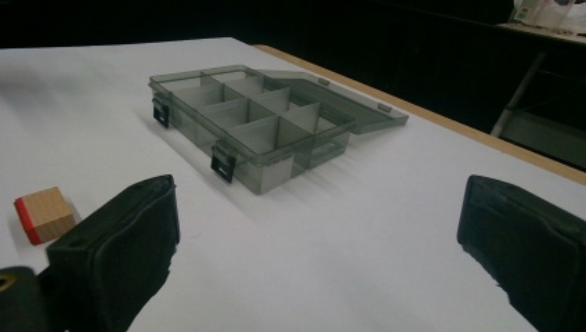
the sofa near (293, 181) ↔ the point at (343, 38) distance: not visible
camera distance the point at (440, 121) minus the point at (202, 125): 20.5 cm
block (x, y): (43, 213)
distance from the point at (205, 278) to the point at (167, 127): 19.2 cm
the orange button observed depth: no orange button visible
